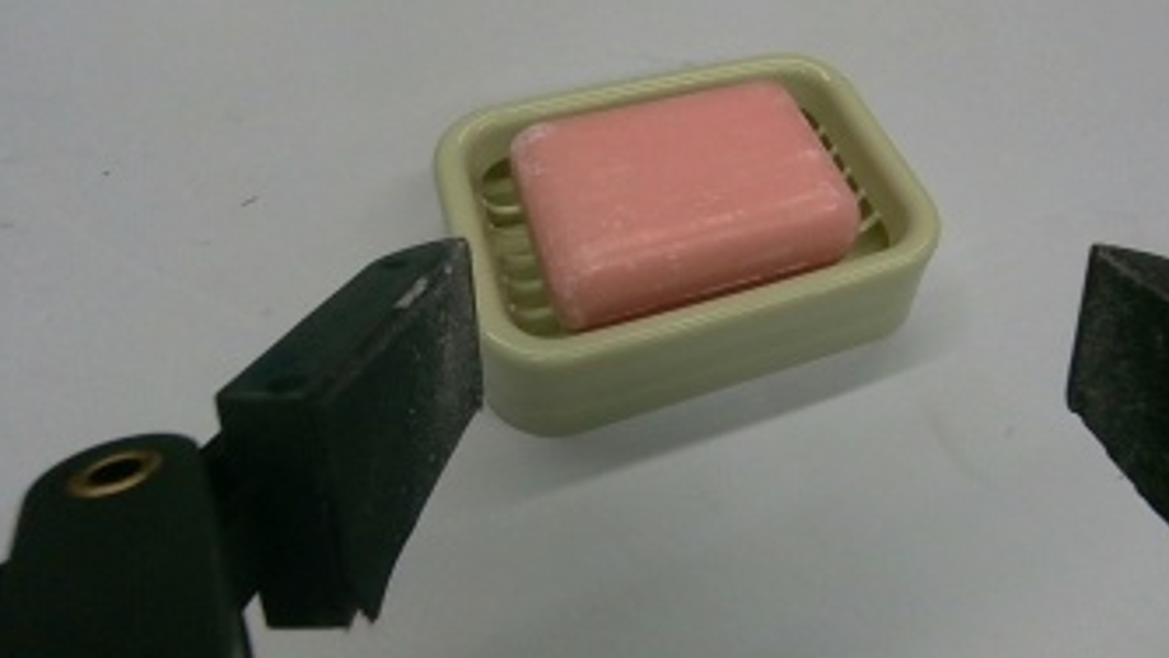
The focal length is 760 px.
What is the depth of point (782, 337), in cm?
19.1
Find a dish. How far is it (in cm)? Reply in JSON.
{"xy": [694, 351], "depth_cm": 18.0}
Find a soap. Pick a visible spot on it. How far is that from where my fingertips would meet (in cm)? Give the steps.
Where the fingertips would meet: at (764, 288), depth ≈ 11.4 cm
Soap: at (687, 197), depth ≈ 17.8 cm
Ahead = object depth - fingertip depth = 17.8 - 11.4 = 6.4 cm
Right of the fingertips ≈ -1.3 cm
Down from the fingertips ≈ -1.7 cm
Distance = √(ahead² + right² + down²) = √(6.4² + (-1.3)² + (-1.7)²) = 6.7 cm
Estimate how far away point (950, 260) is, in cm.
23.1
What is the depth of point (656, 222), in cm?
17.3
